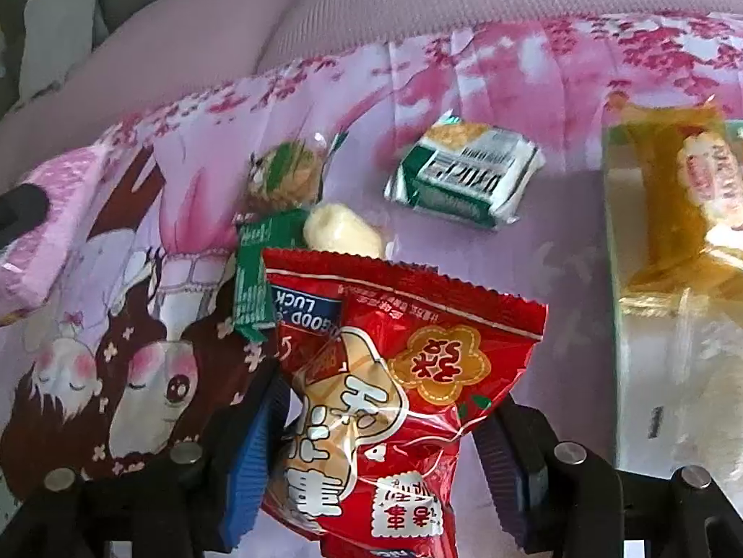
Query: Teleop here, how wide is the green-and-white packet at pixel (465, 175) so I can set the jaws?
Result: Roughly 2.6 inches.
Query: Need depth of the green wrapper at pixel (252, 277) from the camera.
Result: Roughly 9.1 inches.
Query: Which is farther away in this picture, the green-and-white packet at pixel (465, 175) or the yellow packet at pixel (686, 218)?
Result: The green-and-white packet.
